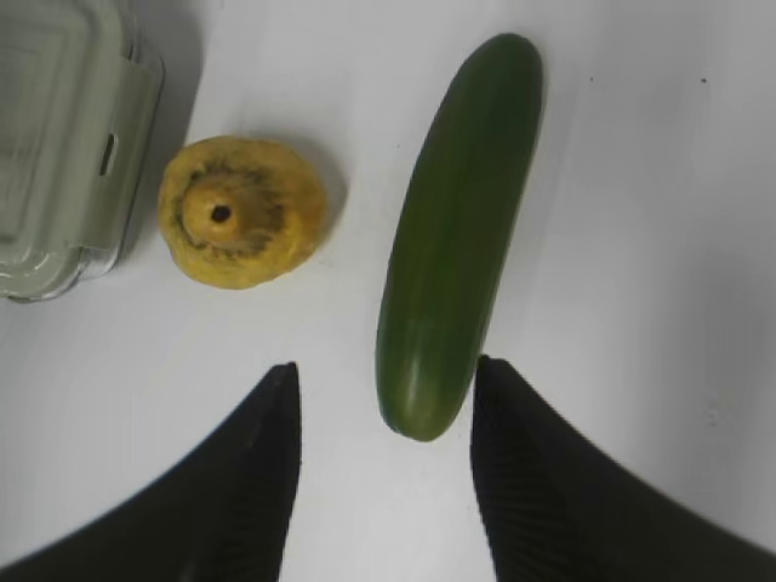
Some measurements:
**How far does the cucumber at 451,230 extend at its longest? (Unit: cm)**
Approximately 17.9 cm.

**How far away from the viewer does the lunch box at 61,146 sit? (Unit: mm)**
Approximately 262 mm.

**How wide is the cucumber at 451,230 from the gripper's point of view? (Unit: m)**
Approximately 0.048 m.

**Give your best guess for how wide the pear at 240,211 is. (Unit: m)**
Approximately 0.073 m.

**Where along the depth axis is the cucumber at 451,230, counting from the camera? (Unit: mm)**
Approximately 247 mm.

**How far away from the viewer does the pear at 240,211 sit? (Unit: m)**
Approximately 0.220 m.

